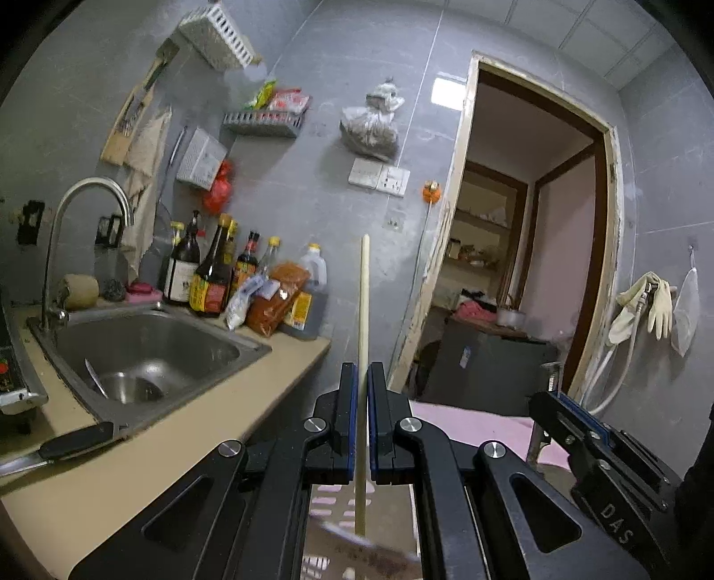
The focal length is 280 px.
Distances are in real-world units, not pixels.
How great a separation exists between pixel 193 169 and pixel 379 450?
797 mm

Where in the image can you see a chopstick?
[364,304]

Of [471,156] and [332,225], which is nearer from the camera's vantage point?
[332,225]

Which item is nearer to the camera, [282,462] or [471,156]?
[282,462]

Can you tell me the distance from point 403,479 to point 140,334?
2.198 ft

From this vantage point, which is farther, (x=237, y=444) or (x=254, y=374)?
(x=254, y=374)

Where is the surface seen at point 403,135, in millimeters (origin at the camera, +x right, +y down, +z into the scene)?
(140, -516, 738)

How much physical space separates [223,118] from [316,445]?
38.44 inches

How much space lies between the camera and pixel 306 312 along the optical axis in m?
0.69

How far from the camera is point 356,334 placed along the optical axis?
0.79 meters

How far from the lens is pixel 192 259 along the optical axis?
2.035 ft

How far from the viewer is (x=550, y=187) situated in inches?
58.94

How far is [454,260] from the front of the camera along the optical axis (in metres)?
2.02

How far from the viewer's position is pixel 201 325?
56.7 cm

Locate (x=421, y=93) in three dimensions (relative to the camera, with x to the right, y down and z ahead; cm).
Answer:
(21.4, -70.5, 72.0)

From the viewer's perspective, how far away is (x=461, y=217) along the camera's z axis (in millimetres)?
2016

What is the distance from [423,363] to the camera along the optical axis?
1.76 meters

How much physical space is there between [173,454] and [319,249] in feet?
2.02
